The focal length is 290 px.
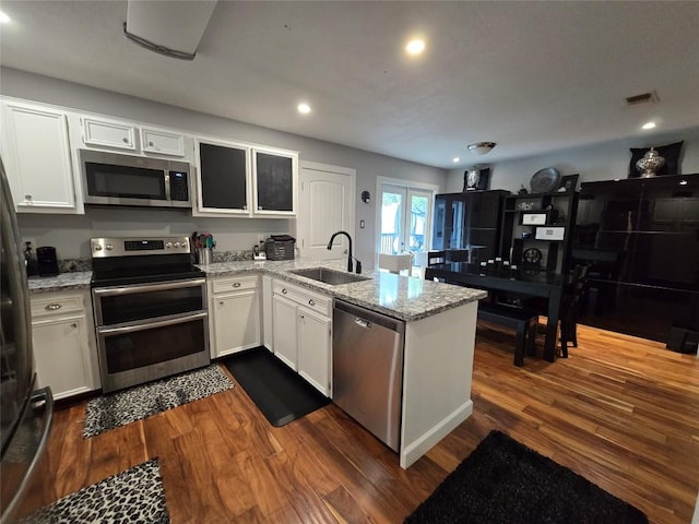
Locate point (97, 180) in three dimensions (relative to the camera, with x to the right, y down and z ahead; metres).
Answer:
(-1.99, -0.64, 2.27)

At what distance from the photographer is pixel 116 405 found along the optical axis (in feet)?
6.94

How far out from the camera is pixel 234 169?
289 centimetres

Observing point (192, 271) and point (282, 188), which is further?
point (282, 188)

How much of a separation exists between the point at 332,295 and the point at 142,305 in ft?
5.07

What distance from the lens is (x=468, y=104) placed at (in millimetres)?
2648

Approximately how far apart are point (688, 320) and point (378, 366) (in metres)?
3.95

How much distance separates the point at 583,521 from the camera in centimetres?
134

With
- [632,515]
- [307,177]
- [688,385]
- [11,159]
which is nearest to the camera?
[632,515]

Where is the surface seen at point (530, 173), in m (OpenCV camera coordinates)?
(3.02, -1.49, 4.79)

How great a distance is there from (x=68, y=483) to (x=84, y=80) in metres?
2.85

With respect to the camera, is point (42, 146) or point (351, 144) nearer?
point (42, 146)

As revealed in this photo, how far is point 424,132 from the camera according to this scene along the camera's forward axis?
3512mm

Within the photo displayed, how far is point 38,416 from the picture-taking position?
2.73ft

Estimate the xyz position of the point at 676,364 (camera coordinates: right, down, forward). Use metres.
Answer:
(3.33, 1.04, 2.92)

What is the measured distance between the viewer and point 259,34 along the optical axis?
1.72 m

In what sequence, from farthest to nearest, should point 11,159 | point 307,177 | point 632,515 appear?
point 307,177, point 11,159, point 632,515

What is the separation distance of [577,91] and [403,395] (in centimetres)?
275

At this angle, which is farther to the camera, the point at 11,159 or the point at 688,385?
the point at 688,385

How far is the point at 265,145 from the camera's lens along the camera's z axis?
11.3 feet

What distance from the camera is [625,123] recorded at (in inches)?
121

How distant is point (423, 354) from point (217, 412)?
1.55 meters

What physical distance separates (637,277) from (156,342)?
5276 millimetres
